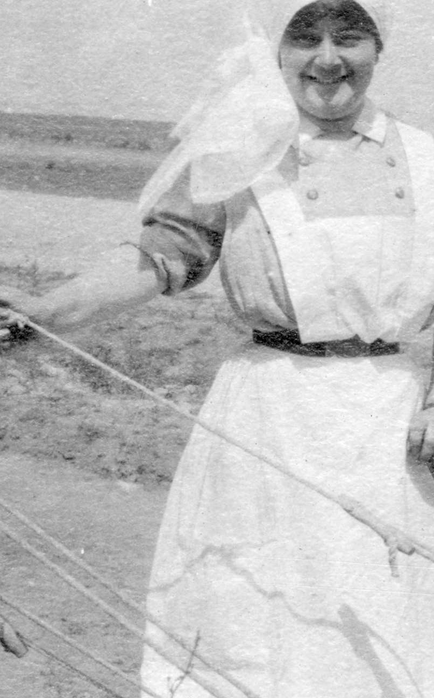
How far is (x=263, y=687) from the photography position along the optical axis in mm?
2533

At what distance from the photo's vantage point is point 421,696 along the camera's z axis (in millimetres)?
2538

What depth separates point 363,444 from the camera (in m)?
2.54

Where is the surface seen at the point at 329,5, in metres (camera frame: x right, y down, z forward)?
(0.18, -0.55, 2.52)

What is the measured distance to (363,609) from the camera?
2.52 metres

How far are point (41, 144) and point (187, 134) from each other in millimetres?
893

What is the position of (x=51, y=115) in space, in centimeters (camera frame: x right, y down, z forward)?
(-35, -50, 339)

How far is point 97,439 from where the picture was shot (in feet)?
12.7

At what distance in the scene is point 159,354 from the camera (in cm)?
350

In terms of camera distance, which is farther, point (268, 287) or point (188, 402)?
point (188, 402)

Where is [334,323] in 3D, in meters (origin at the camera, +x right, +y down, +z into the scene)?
(0.19, -0.04, 2.51)

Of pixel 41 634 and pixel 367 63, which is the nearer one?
pixel 367 63

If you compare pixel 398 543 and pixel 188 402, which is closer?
pixel 398 543

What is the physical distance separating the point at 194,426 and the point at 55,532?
4.05ft

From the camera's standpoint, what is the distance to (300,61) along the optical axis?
2548mm

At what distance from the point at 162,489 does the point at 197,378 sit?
0.71 metres

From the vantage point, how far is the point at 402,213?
257 cm

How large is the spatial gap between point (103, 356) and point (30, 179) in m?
0.49

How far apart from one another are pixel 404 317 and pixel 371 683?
600 millimetres

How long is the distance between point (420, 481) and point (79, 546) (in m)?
1.41

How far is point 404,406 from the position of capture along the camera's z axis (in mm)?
2569
